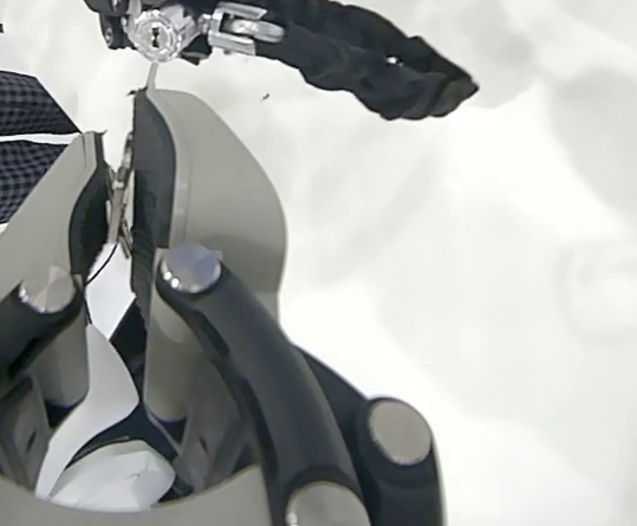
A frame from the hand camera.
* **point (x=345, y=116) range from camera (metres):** 0.543
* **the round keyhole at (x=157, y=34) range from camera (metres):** 0.188
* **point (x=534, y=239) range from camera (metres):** 0.502
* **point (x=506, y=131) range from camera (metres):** 0.490
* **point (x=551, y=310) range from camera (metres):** 0.508
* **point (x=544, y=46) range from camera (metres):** 0.462
